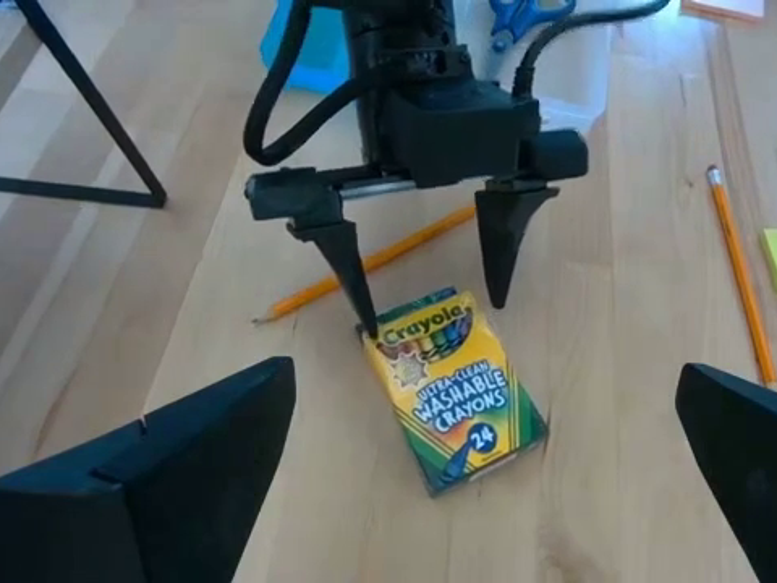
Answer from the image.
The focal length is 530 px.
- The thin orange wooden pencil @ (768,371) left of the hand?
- No.
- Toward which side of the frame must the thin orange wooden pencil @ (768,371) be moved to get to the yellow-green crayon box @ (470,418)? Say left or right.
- Left.
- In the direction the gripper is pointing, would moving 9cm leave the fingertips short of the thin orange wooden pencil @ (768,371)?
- Yes.
